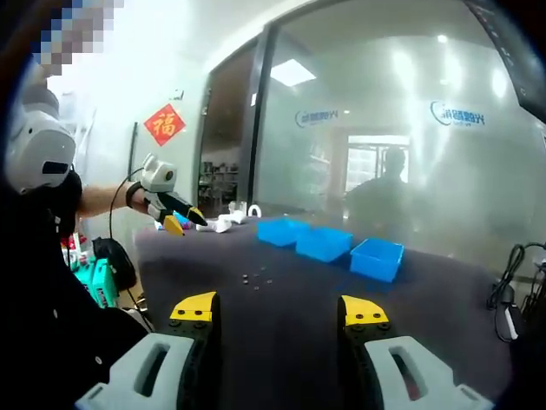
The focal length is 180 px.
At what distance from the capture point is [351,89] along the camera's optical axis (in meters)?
0.65

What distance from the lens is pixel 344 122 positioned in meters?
0.69

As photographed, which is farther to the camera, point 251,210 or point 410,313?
point 251,210

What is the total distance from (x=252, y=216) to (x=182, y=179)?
1.10m

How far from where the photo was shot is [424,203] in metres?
0.48

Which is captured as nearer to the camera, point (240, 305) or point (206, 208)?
point (240, 305)

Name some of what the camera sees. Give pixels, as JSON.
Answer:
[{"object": "bins", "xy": [324, 241]}, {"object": "frosted glass wall", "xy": [384, 143]}]

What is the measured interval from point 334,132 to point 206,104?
1577 millimetres

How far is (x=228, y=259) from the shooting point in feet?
1.41

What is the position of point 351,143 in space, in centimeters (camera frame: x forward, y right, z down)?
(68.0, 31.8, -25.5)

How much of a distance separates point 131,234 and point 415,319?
2031 millimetres

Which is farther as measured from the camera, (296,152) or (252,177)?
(252,177)

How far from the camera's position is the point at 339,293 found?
296 millimetres

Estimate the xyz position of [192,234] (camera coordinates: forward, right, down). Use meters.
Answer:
(0.593, -0.282, 0.102)

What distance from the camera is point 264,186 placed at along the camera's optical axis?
1.06 meters

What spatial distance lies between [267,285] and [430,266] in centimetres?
46.8

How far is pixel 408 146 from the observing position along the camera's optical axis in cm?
51.2

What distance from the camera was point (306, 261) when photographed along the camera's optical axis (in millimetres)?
453
